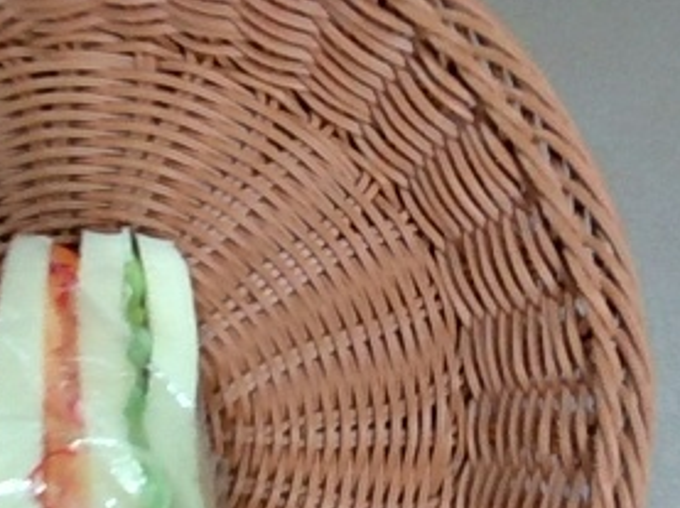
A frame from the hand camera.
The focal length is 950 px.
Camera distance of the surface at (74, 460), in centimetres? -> 19.2 cm.
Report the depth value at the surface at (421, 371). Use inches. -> 10.9 in or so.
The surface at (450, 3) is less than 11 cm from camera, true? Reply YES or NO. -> NO.
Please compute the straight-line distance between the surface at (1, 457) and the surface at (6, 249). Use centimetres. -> Looks like 8.8 cm.
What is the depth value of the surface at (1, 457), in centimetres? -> 19.1 cm.
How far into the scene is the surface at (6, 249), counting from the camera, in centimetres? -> Depth: 26.4 cm.
